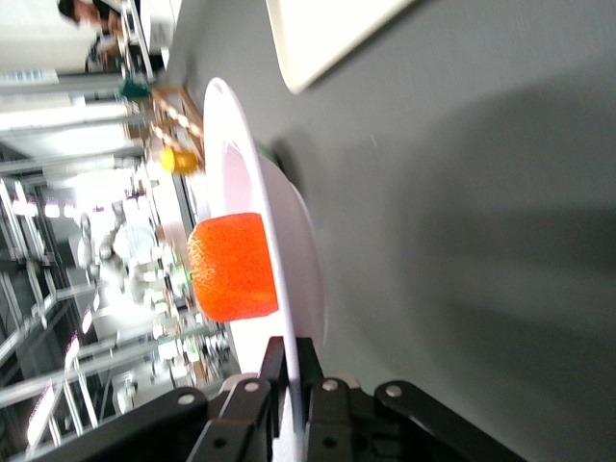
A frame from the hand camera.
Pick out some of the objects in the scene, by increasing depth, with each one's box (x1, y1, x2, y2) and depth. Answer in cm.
1. orange fruit: [188, 213, 278, 322], 19.2 cm
2. white tray: [267, 0, 414, 94], 36.6 cm
3. yellow cup: [160, 146, 199, 175], 103.2 cm

